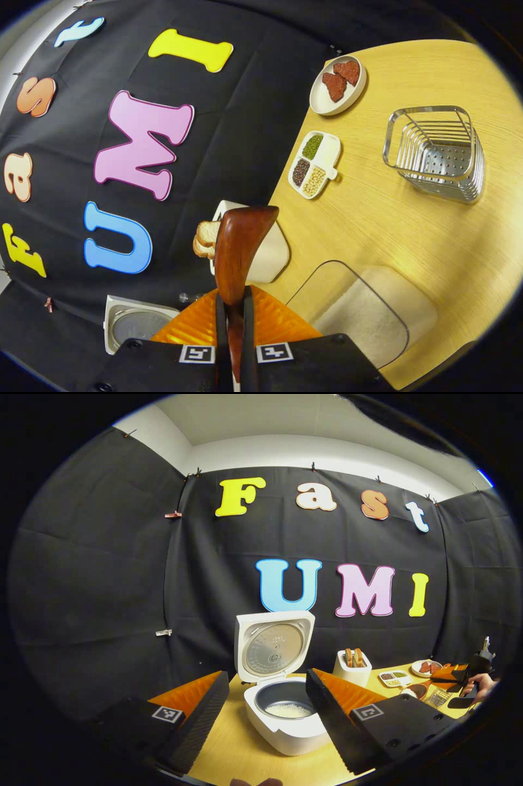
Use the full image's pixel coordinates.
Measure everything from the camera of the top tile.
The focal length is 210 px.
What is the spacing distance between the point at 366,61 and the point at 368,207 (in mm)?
380

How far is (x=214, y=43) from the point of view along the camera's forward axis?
536 mm

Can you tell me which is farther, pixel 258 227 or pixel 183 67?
pixel 183 67

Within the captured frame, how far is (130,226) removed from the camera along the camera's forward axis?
669 mm

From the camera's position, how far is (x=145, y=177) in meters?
0.634

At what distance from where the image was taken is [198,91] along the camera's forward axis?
1.935ft

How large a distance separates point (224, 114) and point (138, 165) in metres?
0.352

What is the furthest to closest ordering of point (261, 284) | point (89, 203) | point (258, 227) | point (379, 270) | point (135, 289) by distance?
point (135, 289) → point (89, 203) → point (261, 284) → point (379, 270) → point (258, 227)

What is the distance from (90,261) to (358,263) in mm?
961

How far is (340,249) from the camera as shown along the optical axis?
337 mm

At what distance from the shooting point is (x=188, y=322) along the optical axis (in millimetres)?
85

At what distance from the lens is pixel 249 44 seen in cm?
57.1

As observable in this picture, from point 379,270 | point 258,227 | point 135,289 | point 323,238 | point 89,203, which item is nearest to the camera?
point 258,227

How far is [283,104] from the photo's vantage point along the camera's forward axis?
2.235ft

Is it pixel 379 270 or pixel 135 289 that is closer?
pixel 379 270

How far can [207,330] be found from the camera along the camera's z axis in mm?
79

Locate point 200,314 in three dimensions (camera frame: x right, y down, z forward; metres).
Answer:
(-0.031, 0.075, 0.093)

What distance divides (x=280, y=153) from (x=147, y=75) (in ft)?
1.891

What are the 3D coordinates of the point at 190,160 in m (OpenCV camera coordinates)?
(-0.237, -0.138, 0.661)

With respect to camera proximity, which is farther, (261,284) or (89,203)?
(89,203)

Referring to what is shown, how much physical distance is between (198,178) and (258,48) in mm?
600

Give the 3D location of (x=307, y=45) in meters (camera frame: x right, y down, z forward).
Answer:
(0.220, -0.689, 0.622)

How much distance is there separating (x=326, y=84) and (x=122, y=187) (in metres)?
0.753
